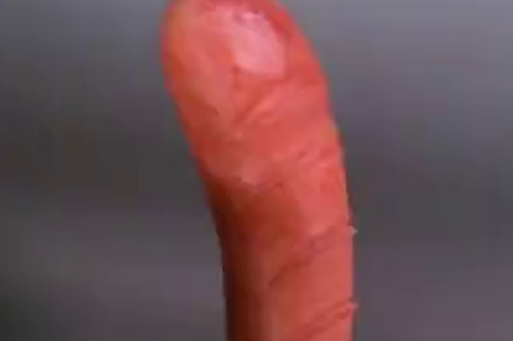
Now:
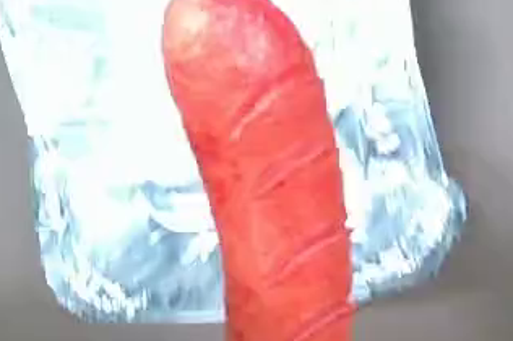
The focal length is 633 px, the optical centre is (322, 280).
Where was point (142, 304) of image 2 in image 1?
out of view
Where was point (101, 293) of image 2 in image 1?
out of view
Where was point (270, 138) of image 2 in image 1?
moved
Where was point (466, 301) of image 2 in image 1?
out of view
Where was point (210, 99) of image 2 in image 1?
moved
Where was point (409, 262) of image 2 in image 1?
out of view
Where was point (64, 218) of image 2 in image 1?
out of view
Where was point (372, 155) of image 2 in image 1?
out of view
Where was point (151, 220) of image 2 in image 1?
out of view
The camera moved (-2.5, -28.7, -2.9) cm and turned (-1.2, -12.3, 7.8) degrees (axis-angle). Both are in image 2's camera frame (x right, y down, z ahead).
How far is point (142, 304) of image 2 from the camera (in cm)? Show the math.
In image 1: out of view, so can't triangulate
Depth ≈ 25.2 cm
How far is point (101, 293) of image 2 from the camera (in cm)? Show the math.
In image 1: out of view, so can't triangulate
Depth ≈ 24.9 cm
